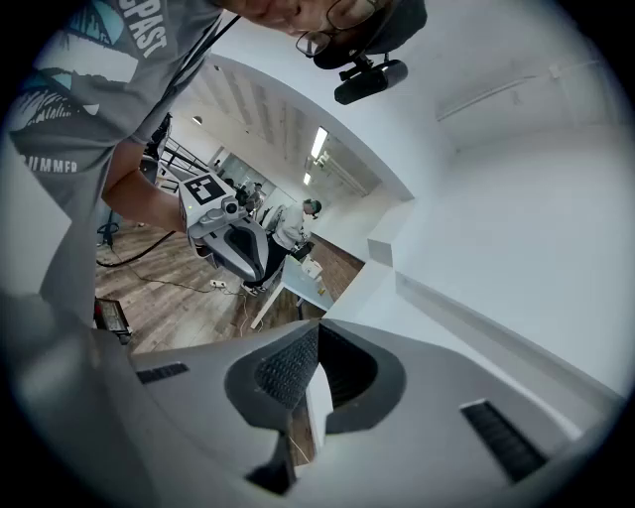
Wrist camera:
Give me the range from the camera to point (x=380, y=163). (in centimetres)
about 105.4 cm
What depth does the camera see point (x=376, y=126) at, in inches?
about 37.3 in
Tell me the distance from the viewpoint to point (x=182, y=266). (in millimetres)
about 1480 mm
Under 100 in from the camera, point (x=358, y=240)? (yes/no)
yes
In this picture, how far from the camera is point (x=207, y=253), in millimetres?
about 204 mm
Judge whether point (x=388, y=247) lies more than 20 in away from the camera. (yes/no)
yes
